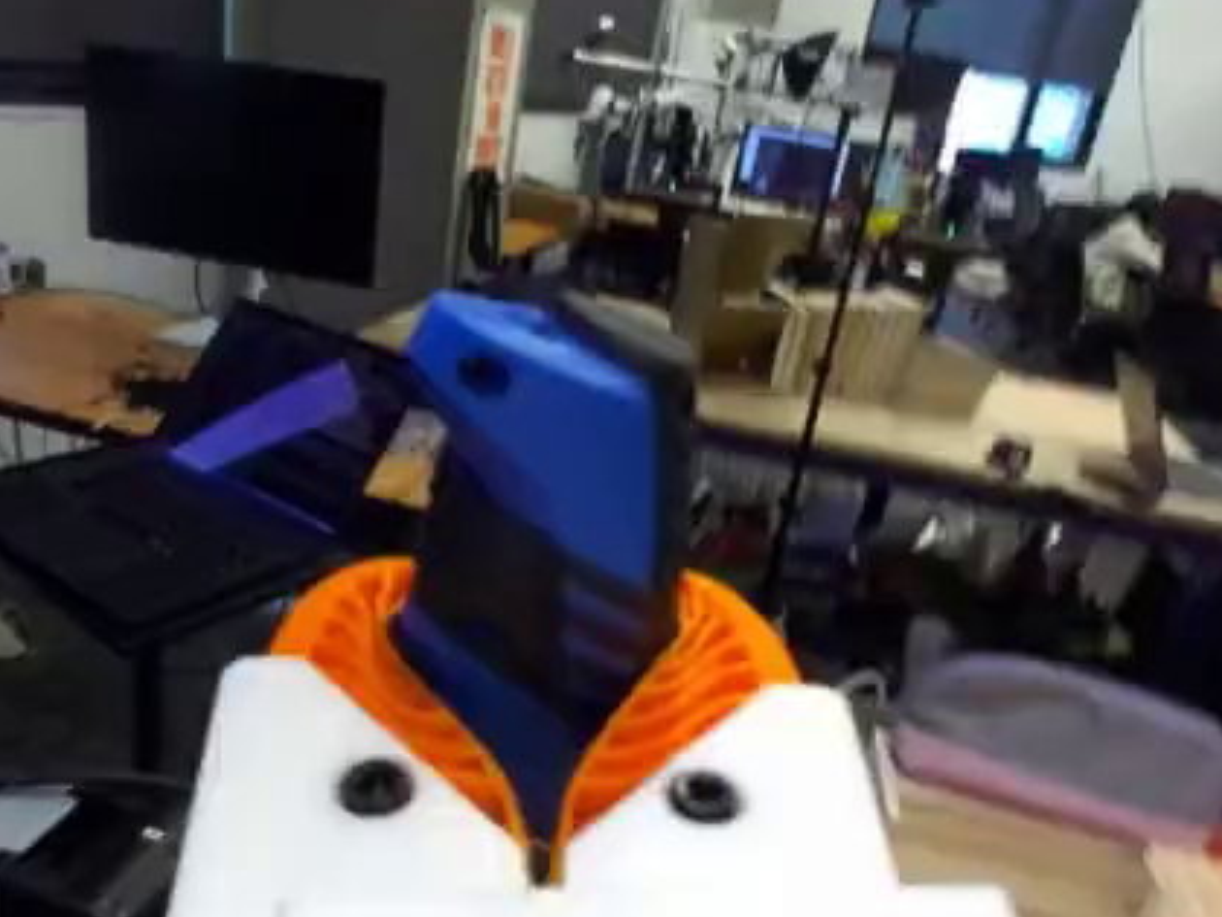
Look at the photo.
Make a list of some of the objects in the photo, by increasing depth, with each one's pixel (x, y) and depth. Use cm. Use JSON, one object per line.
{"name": "black computer monitor", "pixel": [277, 170], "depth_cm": 170.9}
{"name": "black computer monitor", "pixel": [795, 170], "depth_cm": 445.2}
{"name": "black computer monitor", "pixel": [976, 164], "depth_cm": 540.9}

